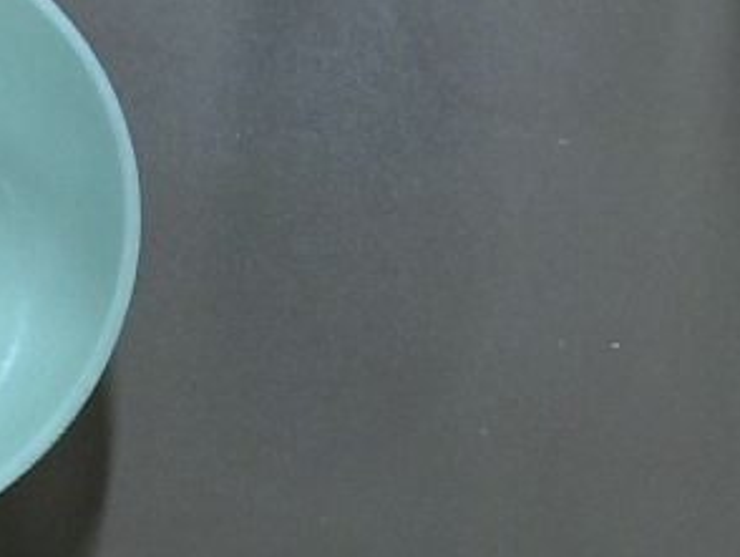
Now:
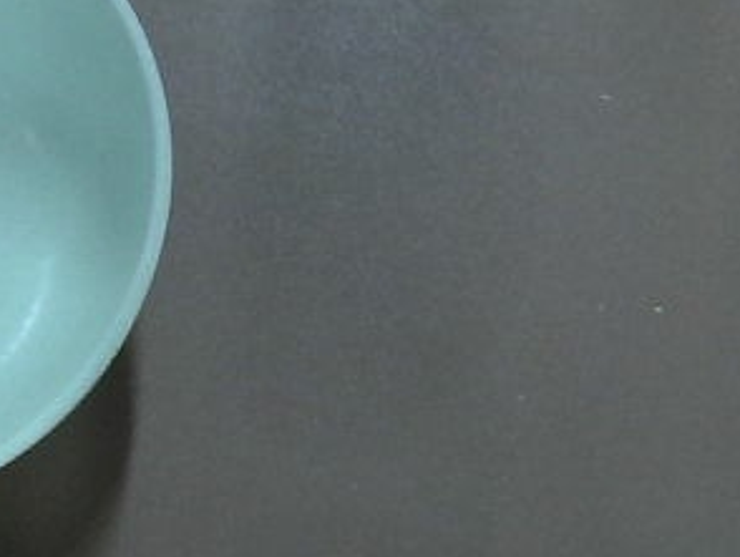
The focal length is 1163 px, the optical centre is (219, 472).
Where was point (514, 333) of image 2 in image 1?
[478, 369]
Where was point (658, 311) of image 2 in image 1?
[616, 346]
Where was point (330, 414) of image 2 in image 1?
[301, 449]
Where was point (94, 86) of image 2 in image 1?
[67, 138]
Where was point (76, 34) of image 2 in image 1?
[49, 88]
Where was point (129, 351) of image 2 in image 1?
[105, 390]
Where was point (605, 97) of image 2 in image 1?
[562, 141]
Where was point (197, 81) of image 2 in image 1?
[169, 130]
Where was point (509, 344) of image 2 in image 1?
[473, 379]
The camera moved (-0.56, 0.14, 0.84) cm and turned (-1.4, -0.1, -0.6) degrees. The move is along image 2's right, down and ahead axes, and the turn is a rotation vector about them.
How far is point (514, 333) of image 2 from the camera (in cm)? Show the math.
In image 1: (478, 369)
Lens distortion: small
Corrected for the turn = (478, 369) rotated by (1.4, 0.1, 0.6) degrees = (482, 343)
Shift in x = 482 - 514 = -32 px
Pixels from centre = 482 - 219 = 263 px
Depth = (focal length * move right - pixels from centre * move ahead) / shift = (1163 * (-0.56) - 263 * 0.84) / (-32) = (-651.28 - 220.92) / (-32) = -872.2 / (-32) = 27.3 cm
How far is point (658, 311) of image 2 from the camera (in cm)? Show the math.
In image 1: (616, 346)
Lens distortion: small
Corrected for the turn = (616, 346) rotated by (1.4, 0.1, 0.6) degrees = (621, 321)
Shift in x = 621 - 658 = -37 px
Pixels from centre = 621 - 219 = 402 px
Depth = (focal length * move right - pixels from centre * move ahead) / shift = (1163 * (-0.56) - 402 * 0.84) / (-37) = (-651.28 - 337.68) / (-37) = -988.96 / (-37) = 26.7 cm
